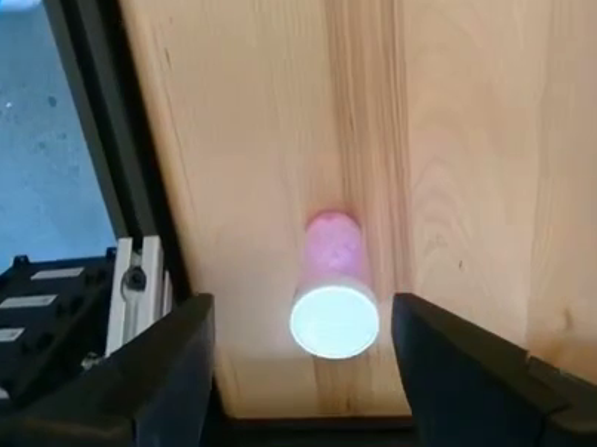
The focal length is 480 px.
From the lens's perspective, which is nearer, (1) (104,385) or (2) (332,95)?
(1) (104,385)

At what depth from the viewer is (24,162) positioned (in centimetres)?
101.5

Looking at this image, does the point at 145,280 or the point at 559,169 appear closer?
the point at 559,169

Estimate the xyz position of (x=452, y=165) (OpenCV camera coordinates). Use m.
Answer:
(0.057, -0.022, 0.182)

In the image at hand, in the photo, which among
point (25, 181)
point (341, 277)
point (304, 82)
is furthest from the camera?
point (25, 181)

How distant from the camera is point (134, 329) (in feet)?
0.647

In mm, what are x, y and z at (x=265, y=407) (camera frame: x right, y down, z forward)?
(-17, 94, 243)

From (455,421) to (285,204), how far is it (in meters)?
0.125

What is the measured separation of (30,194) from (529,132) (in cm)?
111.4

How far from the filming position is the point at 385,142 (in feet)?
0.596

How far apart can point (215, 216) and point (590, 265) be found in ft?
0.494

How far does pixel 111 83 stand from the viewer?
17.8cm

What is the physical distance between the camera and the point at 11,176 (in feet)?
3.383

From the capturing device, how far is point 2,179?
1036mm

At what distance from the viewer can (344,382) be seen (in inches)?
9.10

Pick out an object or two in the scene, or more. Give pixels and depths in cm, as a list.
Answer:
- pink bottle (335, 284): 14.1 cm

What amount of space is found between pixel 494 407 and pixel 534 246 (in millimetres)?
135

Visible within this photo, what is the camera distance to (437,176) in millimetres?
185
